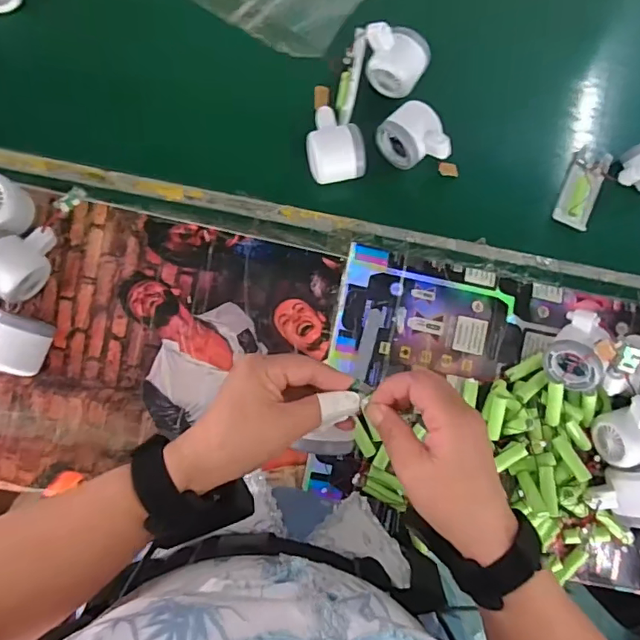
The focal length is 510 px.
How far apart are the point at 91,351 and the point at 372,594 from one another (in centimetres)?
38.3

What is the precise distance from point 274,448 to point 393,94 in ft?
1.498

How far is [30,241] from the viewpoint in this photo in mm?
525

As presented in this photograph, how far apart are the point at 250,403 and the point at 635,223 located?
662 millimetres

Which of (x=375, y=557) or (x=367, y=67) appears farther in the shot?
(x=367, y=67)

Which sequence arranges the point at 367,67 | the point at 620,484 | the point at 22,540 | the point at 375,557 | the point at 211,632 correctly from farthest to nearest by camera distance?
the point at 367,67
the point at 620,484
the point at 375,557
the point at 22,540
the point at 211,632

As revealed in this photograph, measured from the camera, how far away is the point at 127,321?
55.6cm

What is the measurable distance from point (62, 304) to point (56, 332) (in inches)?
1.23

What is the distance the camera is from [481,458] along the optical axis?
314 mm

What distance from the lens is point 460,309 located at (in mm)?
575

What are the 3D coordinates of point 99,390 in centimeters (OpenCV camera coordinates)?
(-23.6, 7.5, 54.2)

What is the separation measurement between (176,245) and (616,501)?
0.543m

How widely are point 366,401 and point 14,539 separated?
0.735 feet

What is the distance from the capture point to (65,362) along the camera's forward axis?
54.2 cm

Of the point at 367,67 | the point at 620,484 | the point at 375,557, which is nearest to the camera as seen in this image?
the point at 375,557

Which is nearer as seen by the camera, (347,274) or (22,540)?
(22,540)

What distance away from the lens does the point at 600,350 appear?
50.4 centimetres

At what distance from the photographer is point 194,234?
1.858 feet

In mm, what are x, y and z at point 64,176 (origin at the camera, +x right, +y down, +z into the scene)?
(-286, -161, 569)

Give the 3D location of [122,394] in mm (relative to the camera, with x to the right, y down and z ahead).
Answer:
(-211, 80, 544)

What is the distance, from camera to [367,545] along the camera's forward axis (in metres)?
0.413

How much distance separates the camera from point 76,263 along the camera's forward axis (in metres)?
0.559

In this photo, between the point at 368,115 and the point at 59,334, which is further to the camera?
the point at 368,115
